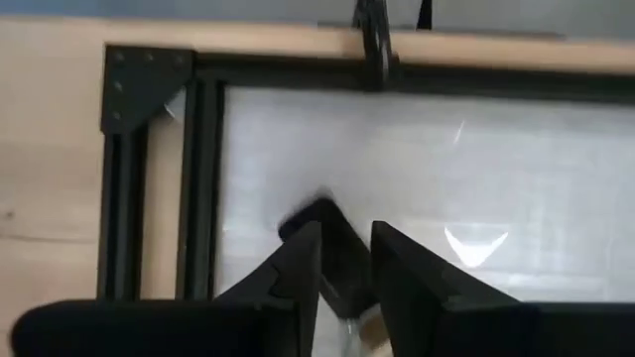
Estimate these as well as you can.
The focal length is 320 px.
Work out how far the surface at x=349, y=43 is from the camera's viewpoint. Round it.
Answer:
That's 0.22 m.
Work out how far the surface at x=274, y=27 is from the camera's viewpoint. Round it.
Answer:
That's 0.23 m.
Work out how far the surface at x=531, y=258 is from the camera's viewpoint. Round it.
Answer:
That's 0.23 m.
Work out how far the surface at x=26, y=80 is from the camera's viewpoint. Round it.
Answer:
That's 0.24 m.
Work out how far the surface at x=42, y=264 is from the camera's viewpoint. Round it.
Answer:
That's 0.24 m.
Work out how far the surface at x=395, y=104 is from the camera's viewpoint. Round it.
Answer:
That's 0.23 m.
